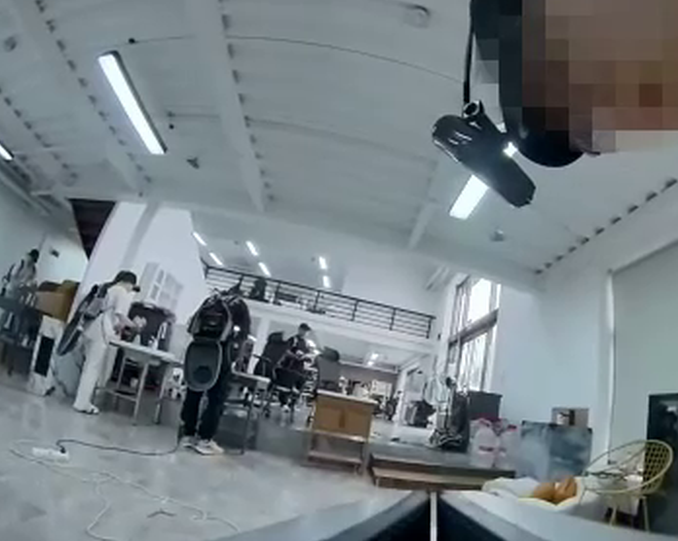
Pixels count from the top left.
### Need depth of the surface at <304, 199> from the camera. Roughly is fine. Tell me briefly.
It's roughly 12 feet from the lens.

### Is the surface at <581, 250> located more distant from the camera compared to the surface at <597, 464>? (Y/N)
Y.

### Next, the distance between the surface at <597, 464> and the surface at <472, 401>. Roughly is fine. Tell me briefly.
roughly 6 feet

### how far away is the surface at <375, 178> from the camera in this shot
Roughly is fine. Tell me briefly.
10 feet.

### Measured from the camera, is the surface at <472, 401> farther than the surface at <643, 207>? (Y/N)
Y.

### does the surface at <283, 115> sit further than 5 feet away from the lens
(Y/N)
Y.

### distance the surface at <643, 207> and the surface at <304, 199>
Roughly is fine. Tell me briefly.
Best guess: 12 feet.

